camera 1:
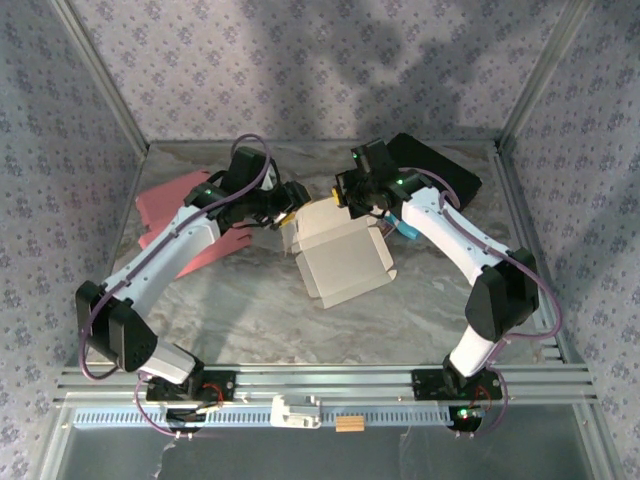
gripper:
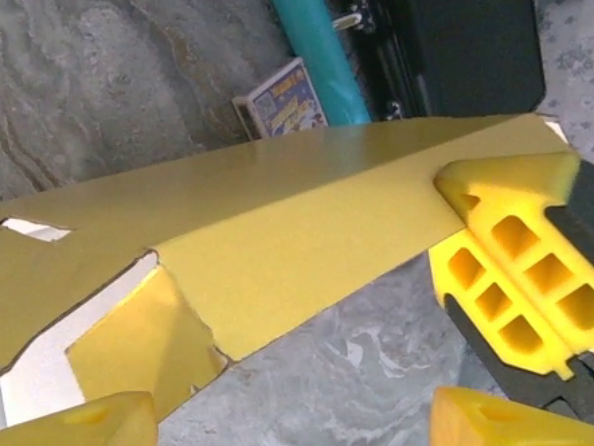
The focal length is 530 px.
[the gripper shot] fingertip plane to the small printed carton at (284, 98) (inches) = 11.8
